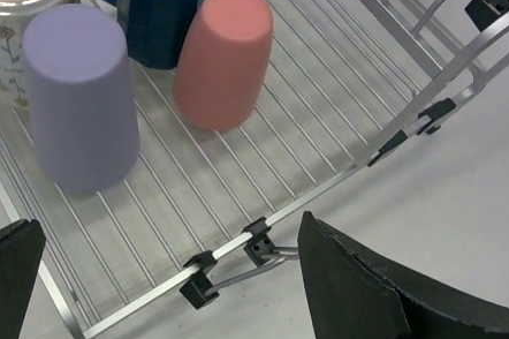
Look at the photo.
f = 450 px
Q1. Based on the image, is the lavender tumbler at (74, 44) less than 10 cm across?
A1. Yes.

Q2. If the pink tumbler at (222, 65) stays put, which way does the lavender tumbler at (74, 44) go to reach it, right or left?
A2. right

